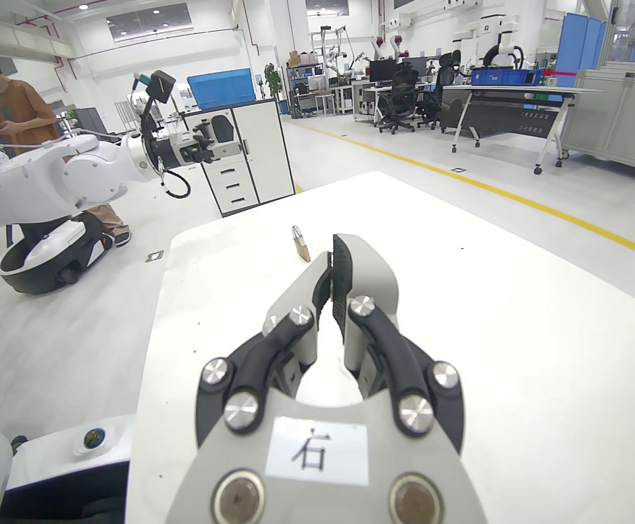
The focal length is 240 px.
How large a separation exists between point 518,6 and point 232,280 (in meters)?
7.811

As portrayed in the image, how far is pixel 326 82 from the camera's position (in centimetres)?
596.7

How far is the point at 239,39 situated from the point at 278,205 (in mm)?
7277

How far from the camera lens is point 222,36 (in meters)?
5.332

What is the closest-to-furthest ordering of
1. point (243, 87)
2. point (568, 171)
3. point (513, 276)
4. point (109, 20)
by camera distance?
point (513, 276) → point (243, 87) → point (568, 171) → point (109, 20)

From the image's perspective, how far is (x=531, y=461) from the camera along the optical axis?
169 millimetres

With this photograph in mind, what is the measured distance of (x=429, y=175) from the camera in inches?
106.53

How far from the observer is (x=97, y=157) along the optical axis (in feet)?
1.140

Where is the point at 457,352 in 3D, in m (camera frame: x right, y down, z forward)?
(0.145, 0.111, 0.253)

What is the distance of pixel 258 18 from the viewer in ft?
17.715

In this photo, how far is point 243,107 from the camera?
1.975 m

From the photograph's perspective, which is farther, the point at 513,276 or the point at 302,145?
the point at 302,145

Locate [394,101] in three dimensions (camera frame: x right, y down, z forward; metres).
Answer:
(1.468, -3.078, 4.852)

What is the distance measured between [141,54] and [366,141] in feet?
18.135

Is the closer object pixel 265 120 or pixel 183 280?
pixel 183 280

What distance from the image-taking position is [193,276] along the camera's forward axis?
0.451 metres

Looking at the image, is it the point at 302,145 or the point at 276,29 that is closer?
the point at 302,145

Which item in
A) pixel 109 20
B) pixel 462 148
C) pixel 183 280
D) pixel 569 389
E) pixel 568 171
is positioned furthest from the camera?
pixel 109 20

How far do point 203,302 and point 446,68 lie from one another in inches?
217.15

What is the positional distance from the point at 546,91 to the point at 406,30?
570.4 cm

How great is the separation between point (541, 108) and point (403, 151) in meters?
1.674

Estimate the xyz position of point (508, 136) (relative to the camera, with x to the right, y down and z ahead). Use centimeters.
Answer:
(286.7, -177.3, 356.9)

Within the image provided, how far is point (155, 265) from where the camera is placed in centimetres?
208.0
